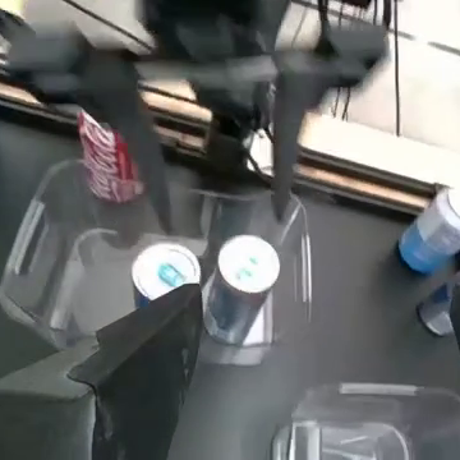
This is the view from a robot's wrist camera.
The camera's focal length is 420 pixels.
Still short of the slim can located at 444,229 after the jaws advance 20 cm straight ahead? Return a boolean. true
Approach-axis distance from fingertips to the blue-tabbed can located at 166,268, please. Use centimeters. 20.0 cm
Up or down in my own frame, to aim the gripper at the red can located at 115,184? down
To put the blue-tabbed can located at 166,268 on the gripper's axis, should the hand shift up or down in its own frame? down
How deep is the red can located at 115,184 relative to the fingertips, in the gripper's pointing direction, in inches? 13.3 in
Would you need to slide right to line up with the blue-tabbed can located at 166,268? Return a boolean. false
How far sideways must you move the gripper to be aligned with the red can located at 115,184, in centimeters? left 19.7 cm
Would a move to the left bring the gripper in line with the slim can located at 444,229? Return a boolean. false
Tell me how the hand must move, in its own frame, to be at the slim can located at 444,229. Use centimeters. right 17.4 cm, down 11.4 cm, forward 36.6 cm
